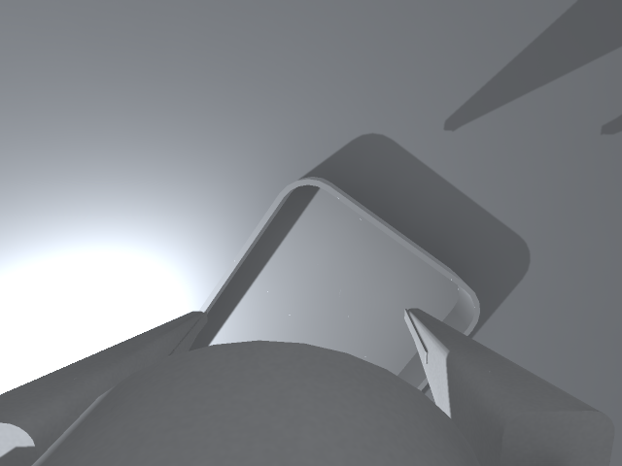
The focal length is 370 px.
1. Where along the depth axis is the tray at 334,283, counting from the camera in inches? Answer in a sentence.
Seen from the camera, the tray at 334,283 lies at a depth of 9.1in.
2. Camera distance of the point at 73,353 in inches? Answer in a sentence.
The distance from the camera to the point at 73,353 is 10.2in.
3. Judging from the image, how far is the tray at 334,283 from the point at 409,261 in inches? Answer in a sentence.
The point at 409,261 lies at a distance from the tray at 334,283 of about 1.9in.
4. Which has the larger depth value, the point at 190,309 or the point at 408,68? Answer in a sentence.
Between the point at 190,309 and the point at 408,68, the greater distance from the camera belongs to the point at 190,309.
